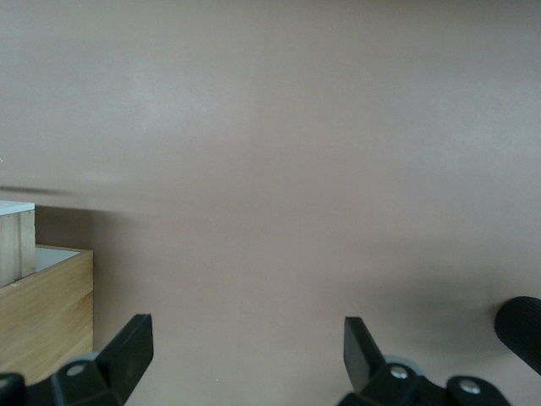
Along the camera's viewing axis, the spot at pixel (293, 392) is 59.1 cm out.
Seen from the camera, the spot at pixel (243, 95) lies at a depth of 52.2 cm.
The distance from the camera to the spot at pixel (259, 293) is 56.8 cm.
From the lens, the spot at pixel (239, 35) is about 50.9 cm away.
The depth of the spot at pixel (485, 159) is 51.4 cm.
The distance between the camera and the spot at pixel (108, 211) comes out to 56.3 cm.
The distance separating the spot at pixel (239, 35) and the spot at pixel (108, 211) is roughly 36.5 cm.
